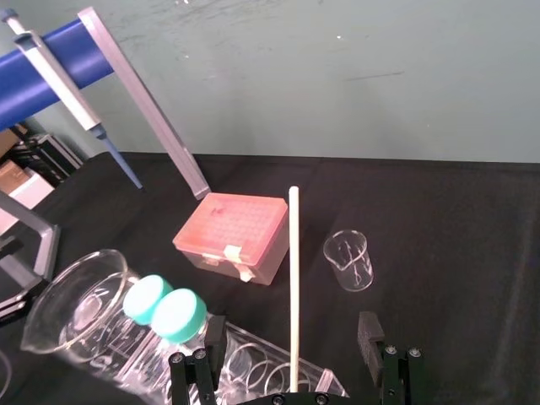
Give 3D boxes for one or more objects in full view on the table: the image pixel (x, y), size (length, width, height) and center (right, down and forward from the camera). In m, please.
small glass beaker: [346, 251]; [0.038, 0.038, 0.051]; [0.077, 0.057, 0.313] m

